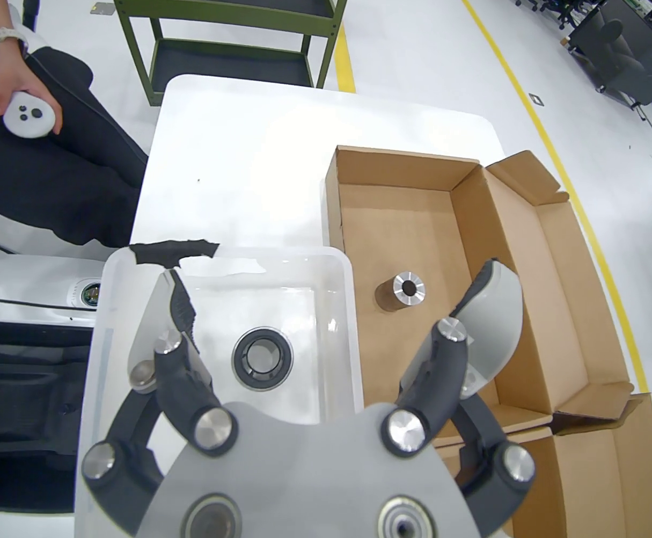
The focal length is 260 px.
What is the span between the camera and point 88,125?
1.377 ft

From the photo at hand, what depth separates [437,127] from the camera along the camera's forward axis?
440mm

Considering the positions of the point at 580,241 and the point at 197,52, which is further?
the point at 197,52

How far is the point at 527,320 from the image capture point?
0.929 ft

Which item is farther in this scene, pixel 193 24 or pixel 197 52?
pixel 193 24

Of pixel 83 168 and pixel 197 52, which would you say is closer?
pixel 83 168

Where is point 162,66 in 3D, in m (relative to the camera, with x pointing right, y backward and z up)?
(-0.651, -0.909, 0.798)

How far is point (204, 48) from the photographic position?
37.97 inches

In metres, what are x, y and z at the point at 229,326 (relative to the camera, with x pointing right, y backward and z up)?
(-0.107, -0.282, -0.062)

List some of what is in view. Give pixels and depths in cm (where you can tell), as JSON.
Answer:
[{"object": "bored metal cylinder", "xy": [403, 293], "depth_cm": 27.7}, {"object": "clear plastic bin", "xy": [351, 329]}]

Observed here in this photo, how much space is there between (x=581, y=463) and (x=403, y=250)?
31.2cm

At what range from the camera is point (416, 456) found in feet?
0.184

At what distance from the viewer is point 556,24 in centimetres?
235.4

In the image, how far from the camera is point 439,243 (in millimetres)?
364

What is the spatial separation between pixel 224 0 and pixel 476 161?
0.932 m

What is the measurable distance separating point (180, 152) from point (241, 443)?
0.383 metres

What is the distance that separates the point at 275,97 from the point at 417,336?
0.413m

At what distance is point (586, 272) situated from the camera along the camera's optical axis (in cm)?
39.9
